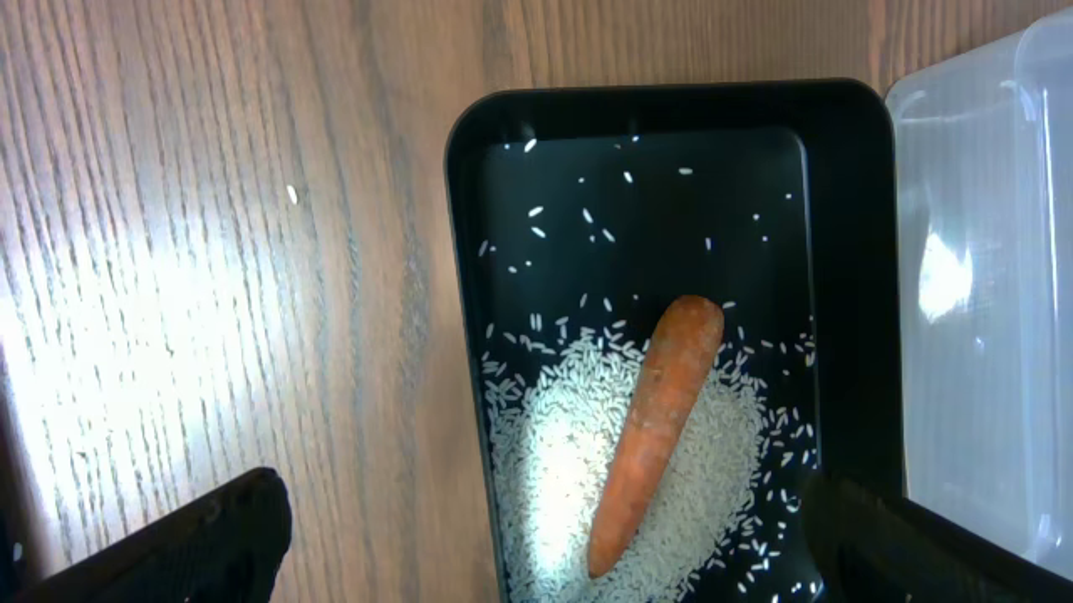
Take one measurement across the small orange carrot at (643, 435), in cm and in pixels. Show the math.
Actual span ≈ 2.2 cm
Opposite edges: (625, 428), (675, 448)
Span in the image = √((675 − 625)² + (448 − 428)²) = 54 px
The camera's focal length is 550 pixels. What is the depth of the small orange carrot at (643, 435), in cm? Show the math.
Distance = focal length × actual span / span in the image = 550 × 2.2 / 54 = 22.4 cm
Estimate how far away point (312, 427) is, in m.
0.22
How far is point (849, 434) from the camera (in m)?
0.26
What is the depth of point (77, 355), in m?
0.19
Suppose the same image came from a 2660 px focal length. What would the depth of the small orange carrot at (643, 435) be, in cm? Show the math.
Distance = focal length × actual span / span in the image = 2660 × 2.2 / 54 = 108.4 cm
